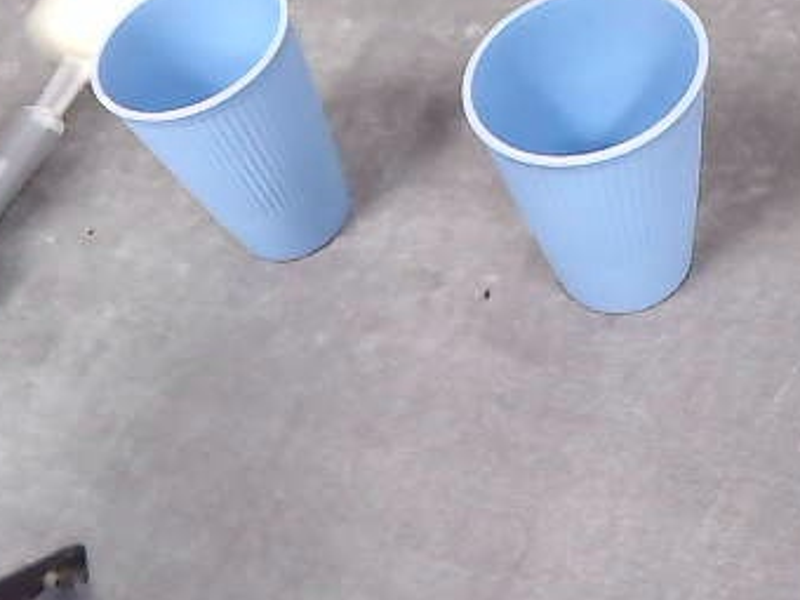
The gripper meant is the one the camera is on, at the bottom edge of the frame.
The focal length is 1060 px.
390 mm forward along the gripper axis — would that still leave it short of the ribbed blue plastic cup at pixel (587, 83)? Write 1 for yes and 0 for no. 0
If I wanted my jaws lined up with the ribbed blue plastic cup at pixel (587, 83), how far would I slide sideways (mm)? 44 mm to the right or so.
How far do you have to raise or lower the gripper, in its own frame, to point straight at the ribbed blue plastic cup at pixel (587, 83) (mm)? Looks like 29 mm up.
